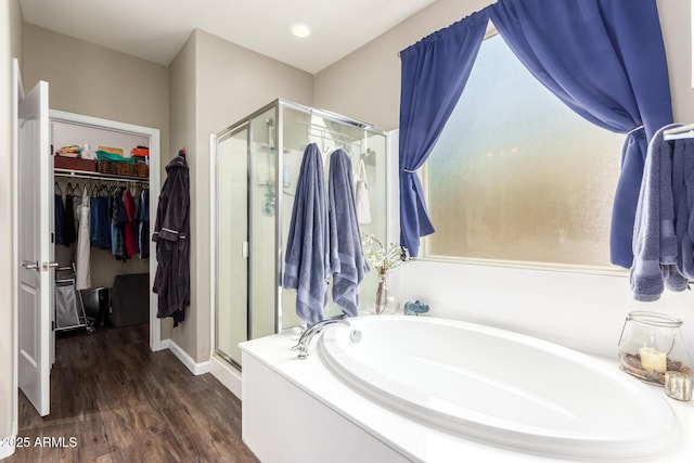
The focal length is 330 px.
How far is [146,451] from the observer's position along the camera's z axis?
169cm

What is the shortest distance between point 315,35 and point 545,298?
8.13ft

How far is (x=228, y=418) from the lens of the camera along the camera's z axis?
2.01 metres

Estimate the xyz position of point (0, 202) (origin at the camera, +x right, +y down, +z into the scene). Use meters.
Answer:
(-1.71, -0.14, 1.64)

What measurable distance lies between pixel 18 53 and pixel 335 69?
2.25 m

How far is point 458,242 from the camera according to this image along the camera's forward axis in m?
2.21

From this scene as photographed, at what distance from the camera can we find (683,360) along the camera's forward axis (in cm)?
129

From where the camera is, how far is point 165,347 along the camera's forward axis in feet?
10.2

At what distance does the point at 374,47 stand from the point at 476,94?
3.30 feet

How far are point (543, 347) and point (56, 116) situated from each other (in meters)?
3.60

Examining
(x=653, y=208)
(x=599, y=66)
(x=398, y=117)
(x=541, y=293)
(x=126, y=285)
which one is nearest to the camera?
(x=653, y=208)

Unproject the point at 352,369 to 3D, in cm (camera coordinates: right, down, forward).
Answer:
(2, 54, 130)

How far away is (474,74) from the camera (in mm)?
2139

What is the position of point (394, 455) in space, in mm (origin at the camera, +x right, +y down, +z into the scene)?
(134, 636, 942)

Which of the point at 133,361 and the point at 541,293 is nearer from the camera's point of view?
the point at 541,293

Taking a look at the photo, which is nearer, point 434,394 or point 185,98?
point 434,394

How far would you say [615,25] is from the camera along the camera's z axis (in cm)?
145

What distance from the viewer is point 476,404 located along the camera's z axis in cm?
168

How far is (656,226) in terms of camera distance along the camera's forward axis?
1177 millimetres

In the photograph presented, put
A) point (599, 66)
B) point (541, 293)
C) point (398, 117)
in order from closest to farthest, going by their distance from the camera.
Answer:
point (599, 66) → point (541, 293) → point (398, 117)

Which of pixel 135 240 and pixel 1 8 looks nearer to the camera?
pixel 1 8

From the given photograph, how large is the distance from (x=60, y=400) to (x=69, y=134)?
3121 millimetres

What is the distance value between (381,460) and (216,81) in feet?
9.09
